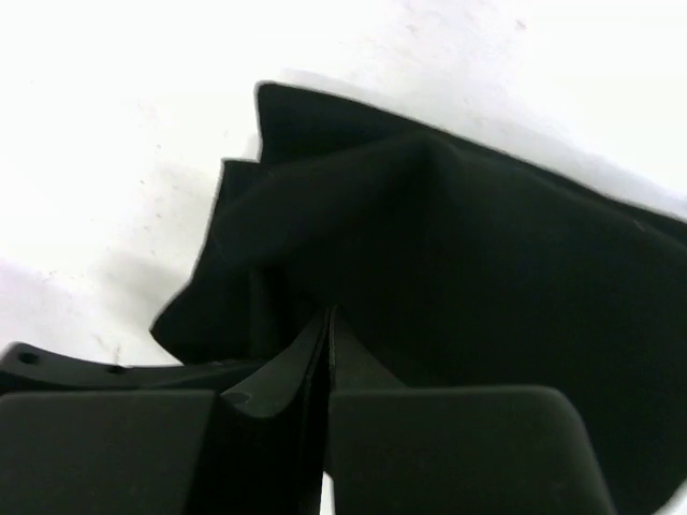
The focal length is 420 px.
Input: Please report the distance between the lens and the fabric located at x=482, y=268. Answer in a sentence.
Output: The distance between the lens and the fabric located at x=482, y=268 is 140 mm.
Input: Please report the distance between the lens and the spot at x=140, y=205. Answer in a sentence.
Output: The distance between the lens and the spot at x=140, y=205 is 272 mm.
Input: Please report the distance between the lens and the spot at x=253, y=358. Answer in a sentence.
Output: The distance between the lens and the spot at x=253, y=358 is 193 mm.
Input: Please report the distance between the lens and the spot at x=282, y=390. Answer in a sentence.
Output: The distance between the lens and the spot at x=282, y=390 is 78 mm.
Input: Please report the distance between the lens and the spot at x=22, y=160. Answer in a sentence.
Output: The distance between the lens and the spot at x=22, y=160 is 332 mm.
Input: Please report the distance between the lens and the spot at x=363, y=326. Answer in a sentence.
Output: The distance between the lens and the spot at x=363, y=326 is 180 mm.
